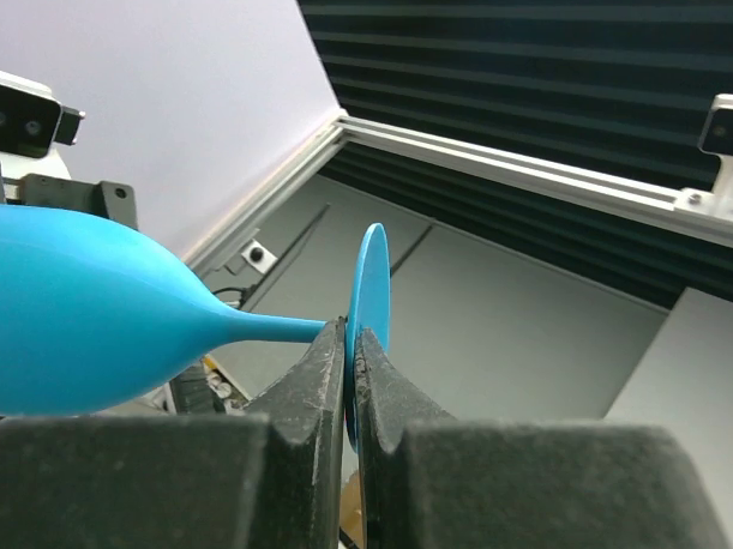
> Could you estimate how far pixel [259, 266] is from the camera? (Unit: cm)
77.5 centimetres.
> Next: pixel [547, 379] or pixel [695, 522], which is closer to the camera?
Pixel [695, 522].
> Which is the closer of the two, pixel [94, 114] or pixel [64, 303]?
Pixel [64, 303].
> Estimate how far from the lens pixel [652, 269] is. (Unit: cm)
251.1 centimetres.
> what's the real distance pixel [547, 379] to pixel [259, 266]
(Unit: cm)
225.5 centimetres.
> distance camera pixel [470, 391]
(Unit: cm)
269.4 centimetres.
